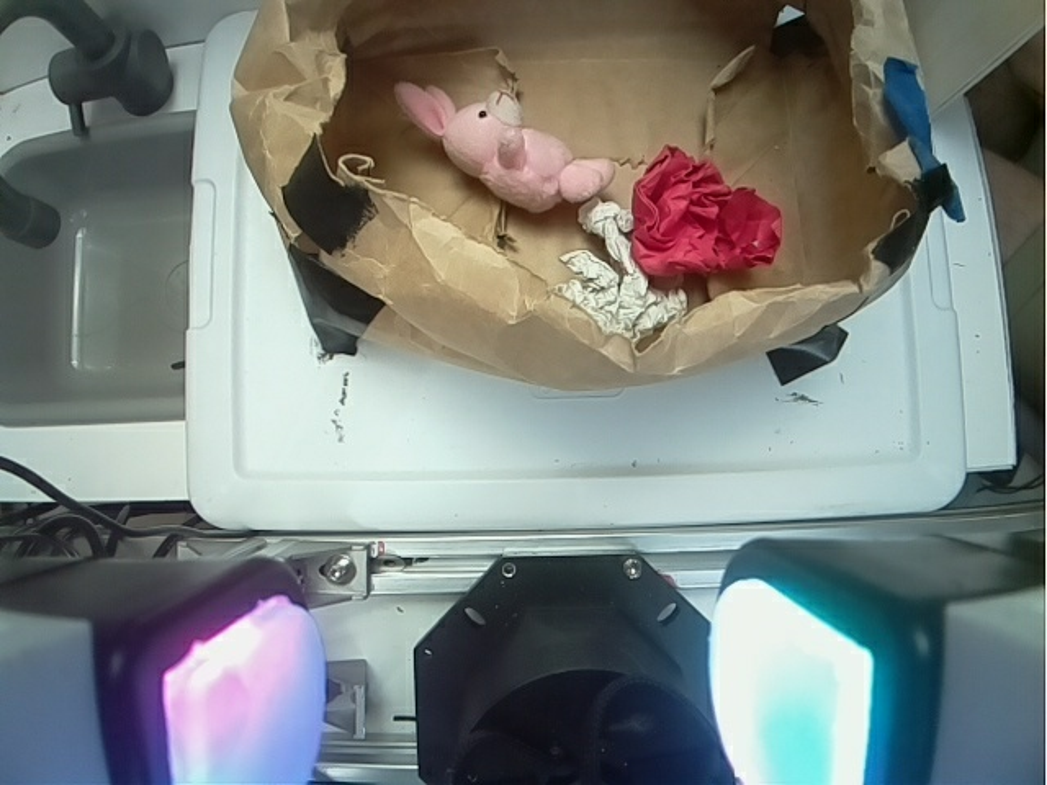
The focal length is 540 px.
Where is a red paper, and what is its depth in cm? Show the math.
Position in the image: (702, 215)
Edge pixels: (632, 213), (781, 213)
Span in pixels = 781 - 632 = 149 px
Physical span: about 6.3 cm
Distance from the camera = focal length * physical span / span in pixels = 540 * 6.3 / 149 = 22.8 cm
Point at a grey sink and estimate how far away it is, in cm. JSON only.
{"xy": [80, 295], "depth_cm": 29.8}
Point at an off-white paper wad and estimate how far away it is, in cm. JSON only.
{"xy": [619, 290], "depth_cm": 23.7}
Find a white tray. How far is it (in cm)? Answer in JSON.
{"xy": [573, 440], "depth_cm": 26.8}
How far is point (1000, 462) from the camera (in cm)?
26.2
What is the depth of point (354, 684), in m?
0.258
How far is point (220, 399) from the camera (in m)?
0.273
